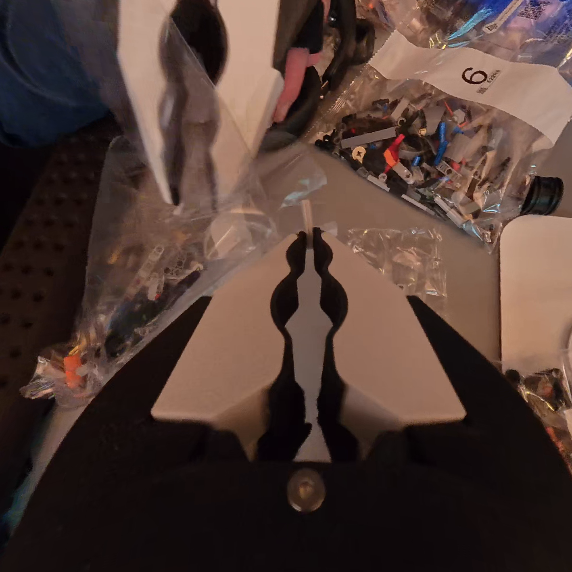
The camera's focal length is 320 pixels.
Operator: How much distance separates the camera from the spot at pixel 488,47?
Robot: 23.8 centimeters
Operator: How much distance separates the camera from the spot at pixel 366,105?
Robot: 29.5 centimeters
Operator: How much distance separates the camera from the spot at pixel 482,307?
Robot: 24.1 centimeters
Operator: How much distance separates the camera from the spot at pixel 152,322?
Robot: 27.4 centimeters
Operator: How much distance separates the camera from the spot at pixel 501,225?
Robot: 25.1 centimeters
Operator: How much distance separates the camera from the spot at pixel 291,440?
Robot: 23.9 centimeters
